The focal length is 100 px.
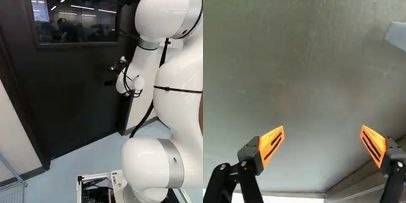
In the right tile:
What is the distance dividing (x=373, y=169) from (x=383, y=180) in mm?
47

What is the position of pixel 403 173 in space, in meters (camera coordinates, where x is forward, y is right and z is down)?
(0.078, 0.094, 0.069)

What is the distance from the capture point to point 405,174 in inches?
3.16

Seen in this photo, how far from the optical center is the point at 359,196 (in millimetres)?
321

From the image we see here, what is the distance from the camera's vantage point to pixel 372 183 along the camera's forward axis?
0.27 meters

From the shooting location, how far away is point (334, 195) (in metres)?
0.52

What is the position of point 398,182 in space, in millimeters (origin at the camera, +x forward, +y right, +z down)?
(72, 83, 72)

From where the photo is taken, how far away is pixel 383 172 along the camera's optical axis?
3.99 inches

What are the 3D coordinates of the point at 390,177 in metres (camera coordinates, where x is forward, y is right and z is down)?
(0.078, 0.080, 0.071)

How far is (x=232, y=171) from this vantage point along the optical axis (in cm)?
11.1

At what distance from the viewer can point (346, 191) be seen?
406mm

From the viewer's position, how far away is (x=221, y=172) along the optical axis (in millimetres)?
104

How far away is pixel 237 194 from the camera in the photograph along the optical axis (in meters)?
0.70
